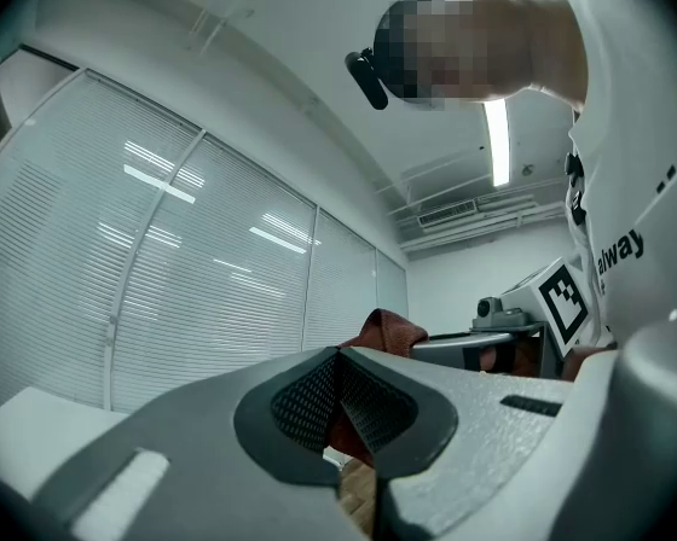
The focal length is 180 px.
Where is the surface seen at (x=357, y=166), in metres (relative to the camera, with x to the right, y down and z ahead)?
(0.250, -1.424, 2.254)

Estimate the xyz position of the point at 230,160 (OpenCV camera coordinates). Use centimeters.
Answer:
(-70.1, -70.4, 96.3)

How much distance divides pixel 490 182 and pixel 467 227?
0.867 meters

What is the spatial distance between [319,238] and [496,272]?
2693mm

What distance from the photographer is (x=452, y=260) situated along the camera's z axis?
2697mm

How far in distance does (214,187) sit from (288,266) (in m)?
0.669

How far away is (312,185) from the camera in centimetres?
150.6

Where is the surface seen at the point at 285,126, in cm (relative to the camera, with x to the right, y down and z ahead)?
(-48.2, -129.5, 134.2)

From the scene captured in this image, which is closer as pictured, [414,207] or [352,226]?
[352,226]

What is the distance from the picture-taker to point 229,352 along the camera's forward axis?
825mm

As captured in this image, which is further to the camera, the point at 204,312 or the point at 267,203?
the point at 267,203

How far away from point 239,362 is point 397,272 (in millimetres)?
2336

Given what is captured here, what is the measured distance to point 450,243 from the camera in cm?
279.4

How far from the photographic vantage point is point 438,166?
6.687 ft

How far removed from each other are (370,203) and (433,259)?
4.890 ft

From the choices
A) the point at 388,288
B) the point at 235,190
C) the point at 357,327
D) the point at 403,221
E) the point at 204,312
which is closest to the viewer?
the point at 204,312

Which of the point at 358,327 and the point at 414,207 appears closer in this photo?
the point at 358,327

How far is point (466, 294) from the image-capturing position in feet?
7.993

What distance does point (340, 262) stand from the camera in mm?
1635

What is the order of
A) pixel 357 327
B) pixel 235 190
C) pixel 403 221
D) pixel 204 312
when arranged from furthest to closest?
1. pixel 403 221
2. pixel 357 327
3. pixel 235 190
4. pixel 204 312

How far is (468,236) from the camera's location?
231.5 cm

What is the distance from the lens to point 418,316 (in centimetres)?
271.4

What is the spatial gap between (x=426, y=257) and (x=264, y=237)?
272.8cm
